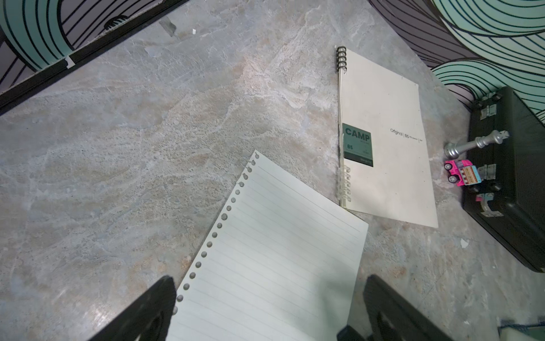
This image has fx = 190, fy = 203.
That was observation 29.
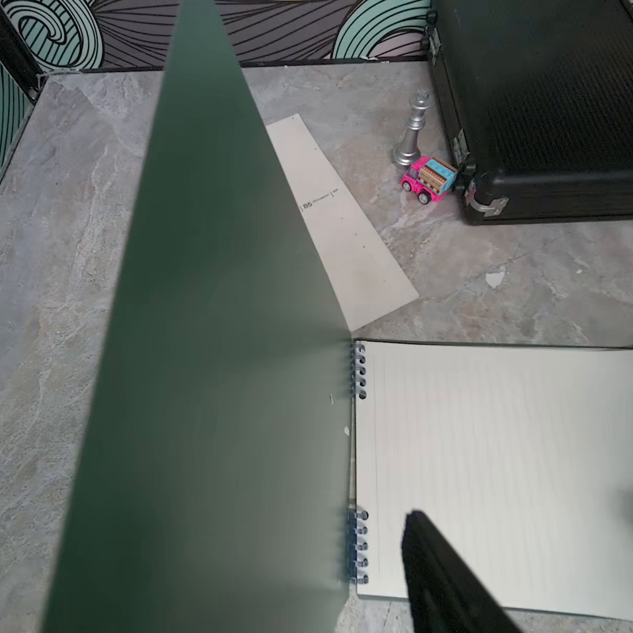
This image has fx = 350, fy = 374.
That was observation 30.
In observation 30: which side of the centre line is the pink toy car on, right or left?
right
